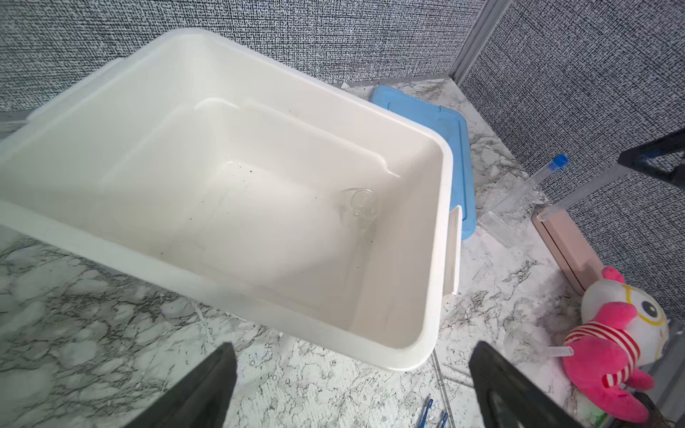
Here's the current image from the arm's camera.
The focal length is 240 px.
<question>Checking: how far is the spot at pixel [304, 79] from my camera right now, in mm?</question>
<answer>264 mm</answer>
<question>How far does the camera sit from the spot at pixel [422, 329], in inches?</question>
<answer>6.8 in</answer>
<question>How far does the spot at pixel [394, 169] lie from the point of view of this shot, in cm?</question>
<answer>32.0 cm</answer>
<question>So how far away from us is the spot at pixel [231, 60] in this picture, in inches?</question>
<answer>10.6 in</answer>
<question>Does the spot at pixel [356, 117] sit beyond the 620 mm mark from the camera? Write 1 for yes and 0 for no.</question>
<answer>0</answer>
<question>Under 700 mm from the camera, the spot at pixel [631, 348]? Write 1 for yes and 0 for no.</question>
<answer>1</answer>
